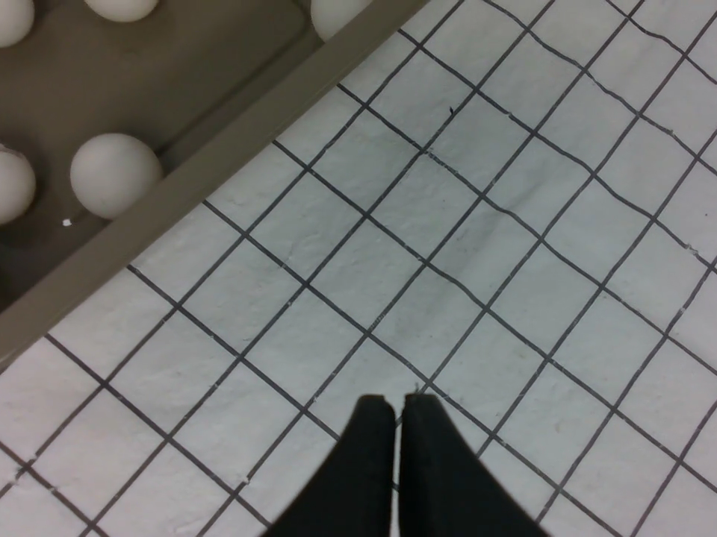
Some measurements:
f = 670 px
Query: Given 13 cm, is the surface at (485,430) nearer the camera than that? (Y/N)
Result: N
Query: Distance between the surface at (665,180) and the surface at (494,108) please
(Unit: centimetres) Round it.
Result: Between the surface at (665,180) and the surface at (494,108), the distance is 10 cm.
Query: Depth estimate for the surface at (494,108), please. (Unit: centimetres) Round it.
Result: The surface at (494,108) appears at a camera distance of 37 cm.
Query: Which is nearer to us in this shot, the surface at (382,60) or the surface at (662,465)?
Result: When the surface at (382,60) and the surface at (662,465) are compared by distance to the camera, the closer is the surface at (662,465).
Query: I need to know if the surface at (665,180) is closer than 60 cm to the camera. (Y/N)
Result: Y
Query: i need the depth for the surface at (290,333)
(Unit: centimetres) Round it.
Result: The range from the camera to the surface at (290,333) is 33 cm.
